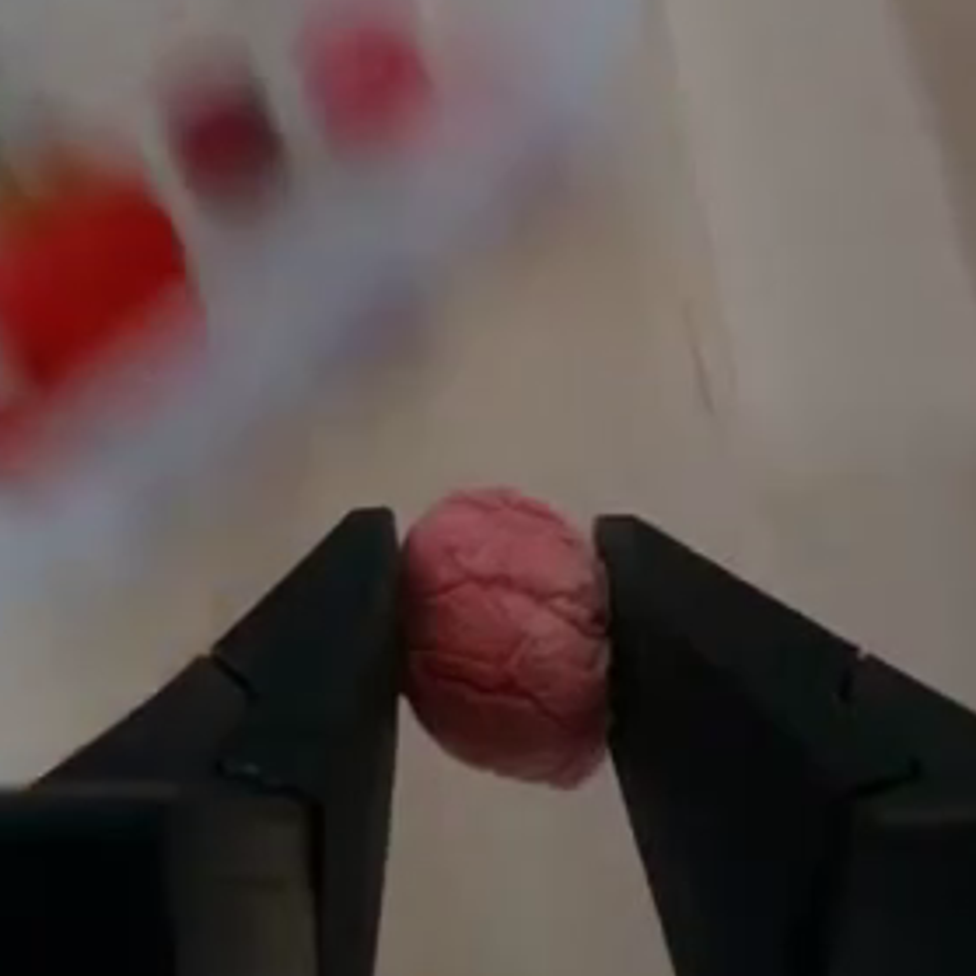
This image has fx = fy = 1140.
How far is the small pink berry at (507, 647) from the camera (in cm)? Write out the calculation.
True span: about 2.5 cm
Edge pixels: (507, 491), (507, 774)
Span in pixels = 774 - 491 = 283 px
Distance from the camera = focal length * true span / span in pixels = 1140 * 2.5 / 283 = 10.1 cm
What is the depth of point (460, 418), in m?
0.200
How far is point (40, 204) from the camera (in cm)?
20.0
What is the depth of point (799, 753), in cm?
6.2
